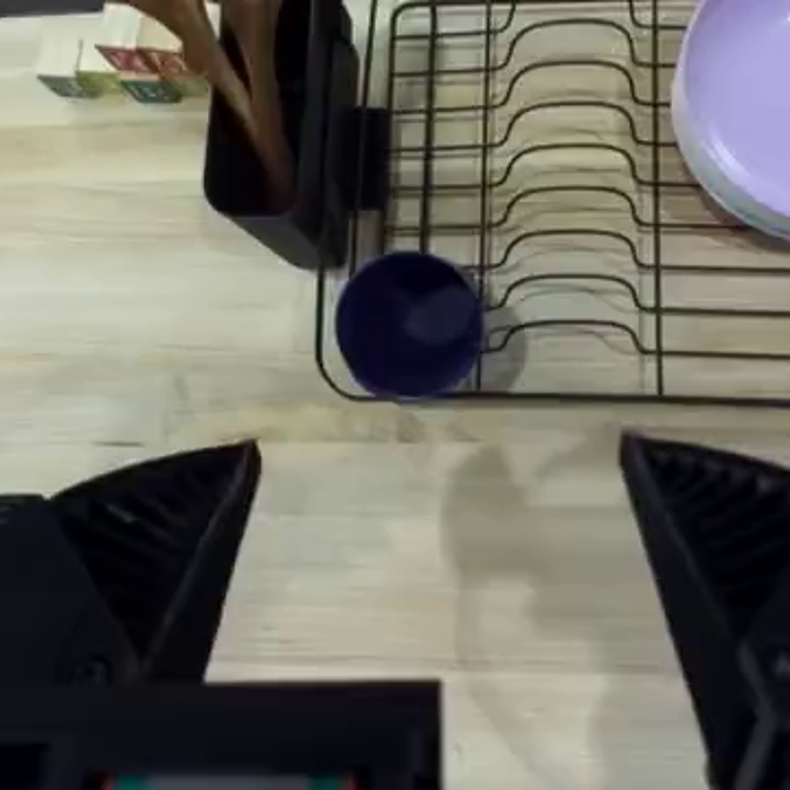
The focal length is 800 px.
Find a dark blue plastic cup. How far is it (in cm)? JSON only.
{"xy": [411, 308], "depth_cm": 49.4}
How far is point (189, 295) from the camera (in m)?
0.541
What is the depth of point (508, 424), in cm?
50.5
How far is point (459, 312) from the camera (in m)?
0.490
